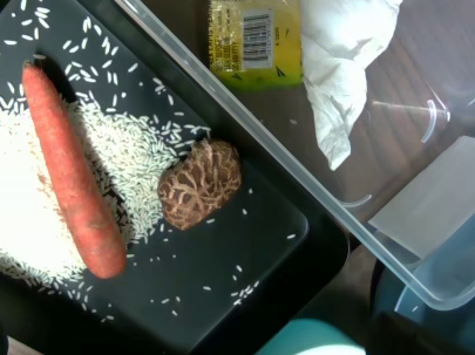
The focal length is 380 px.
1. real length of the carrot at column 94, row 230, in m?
~0.132 meters
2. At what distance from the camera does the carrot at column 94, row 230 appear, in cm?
~22.9 centimeters
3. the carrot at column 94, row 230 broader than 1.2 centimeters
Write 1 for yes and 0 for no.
1
